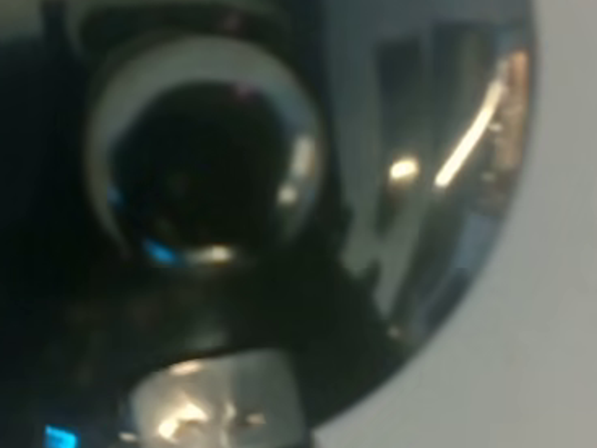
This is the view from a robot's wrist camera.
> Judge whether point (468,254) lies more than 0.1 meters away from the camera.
Yes
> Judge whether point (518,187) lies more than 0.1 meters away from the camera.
Yes
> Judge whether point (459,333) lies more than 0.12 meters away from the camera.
Yes
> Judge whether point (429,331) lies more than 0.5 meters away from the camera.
No
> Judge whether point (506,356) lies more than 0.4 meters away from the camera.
No
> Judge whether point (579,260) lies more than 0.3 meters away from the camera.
No
